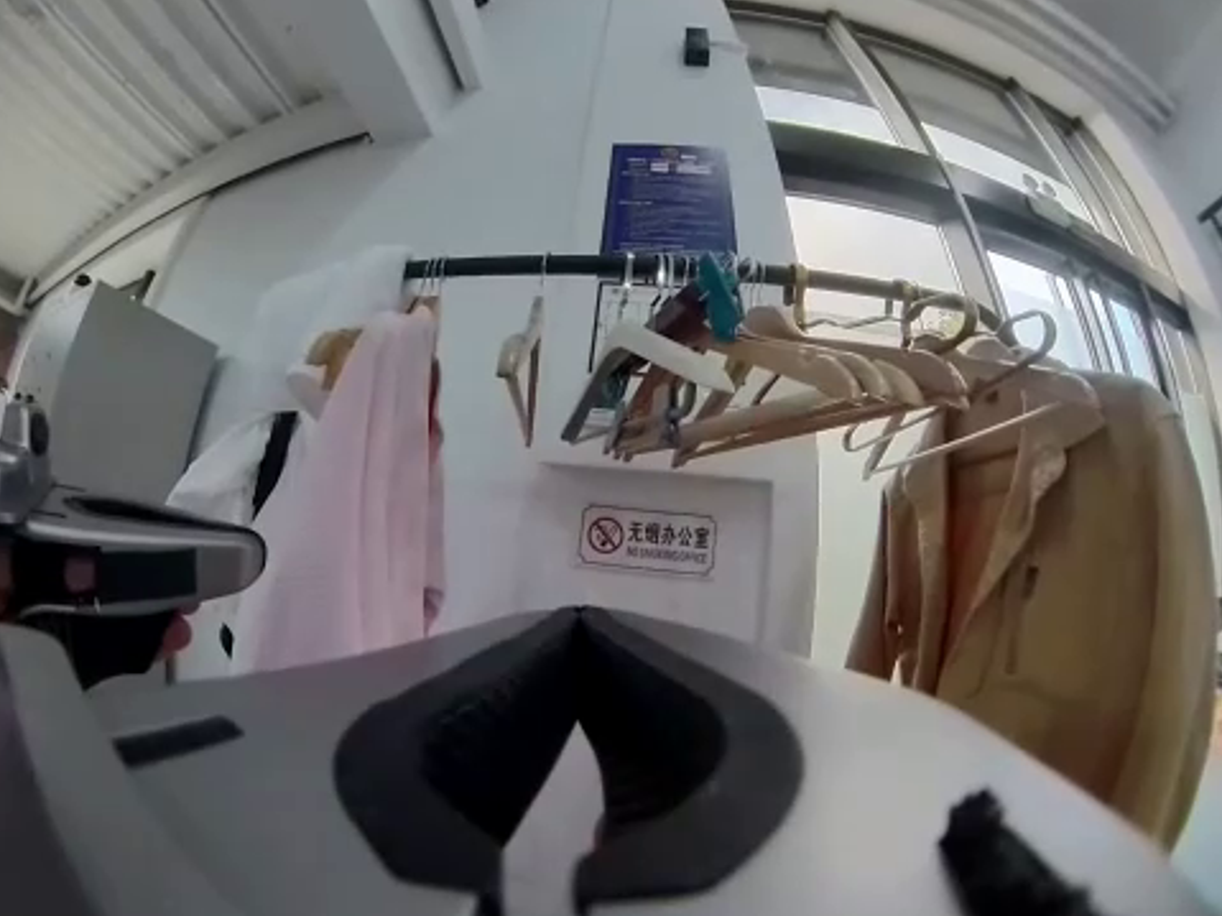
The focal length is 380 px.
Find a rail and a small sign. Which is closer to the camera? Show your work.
Rail: at (521, 269), depth ≈ 46.6 cm
Small sign: at (646, 529), depth ≈ 68.3 cm
Compare the depths: 46.6 < 68.3
Closer: rail
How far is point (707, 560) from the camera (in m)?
0.649
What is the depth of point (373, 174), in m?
1.137
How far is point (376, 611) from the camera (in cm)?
19.3
